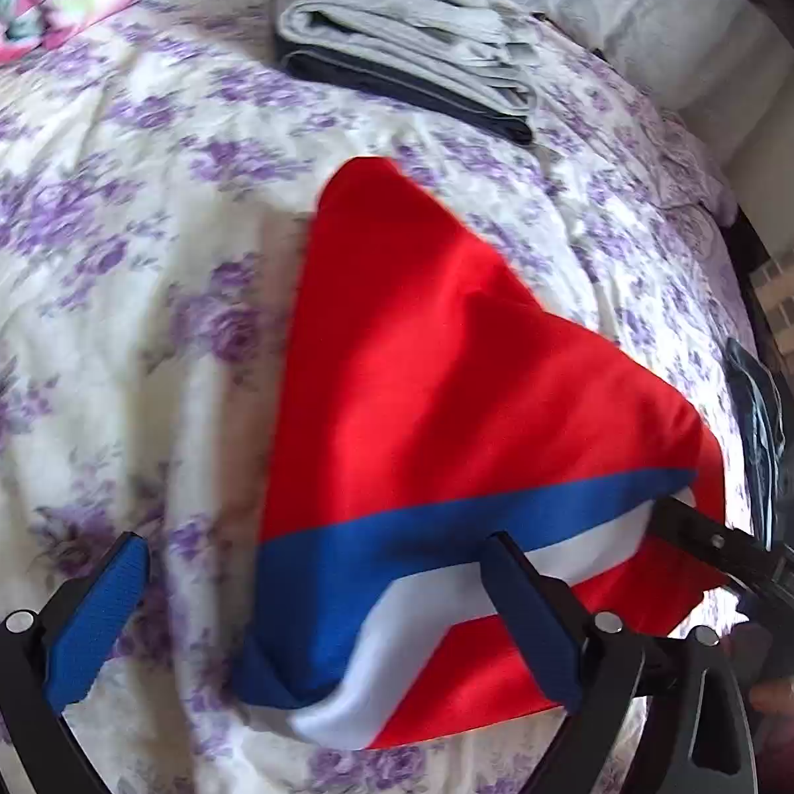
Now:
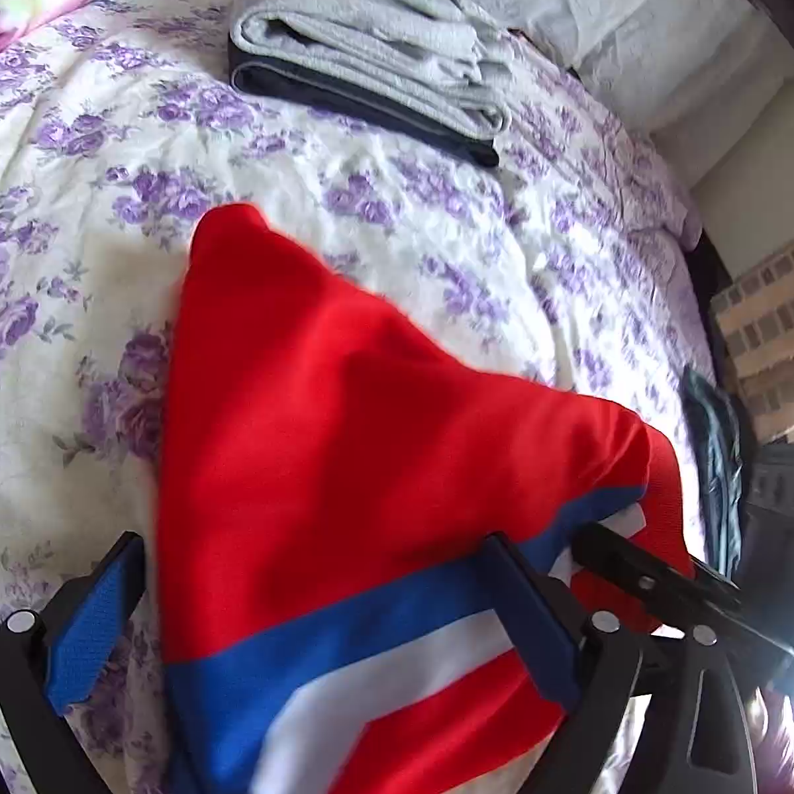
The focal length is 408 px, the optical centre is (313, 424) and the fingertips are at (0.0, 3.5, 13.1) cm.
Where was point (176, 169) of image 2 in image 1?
[243, 140]
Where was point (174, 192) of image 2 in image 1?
[243, 158]
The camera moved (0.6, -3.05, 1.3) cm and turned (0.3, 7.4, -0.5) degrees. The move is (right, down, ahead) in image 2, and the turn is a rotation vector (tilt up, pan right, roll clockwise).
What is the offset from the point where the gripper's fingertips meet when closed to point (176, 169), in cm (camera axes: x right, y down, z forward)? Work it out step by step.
Same point in image 1: (243, 140)
Lens distortion: too large to triangulate
Depth by eye ≈ 15.7 cm
Right of the camera ≈ -6.5 cm
Down from the camera ≈ -12.0 cm
From the fingertips = (right, down, depth) - fingertips = (-6.5, -12.0, 15.7) - (0.0, 3.5, 13.1) = (-6.5, -15.5, 2.6) cm
Is that point where the fingertips would close? no
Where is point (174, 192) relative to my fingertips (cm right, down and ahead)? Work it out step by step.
Same point in image 1: (243, 158)
Lens distortion: too large to triangulate
Depth by eye ≈ 15.2 cm
Right of the camera ≈ -6.2 cm
Down from the camera ≈ -10.3 cm
From the fingertips = (right, down, depth) - fingertips = (-6.2, -10.3, 15.2) - (0.0, 3.5, 13.1) = (-6.2, -13.8, 2.1) cm
Is that point where the fingertips would close? no
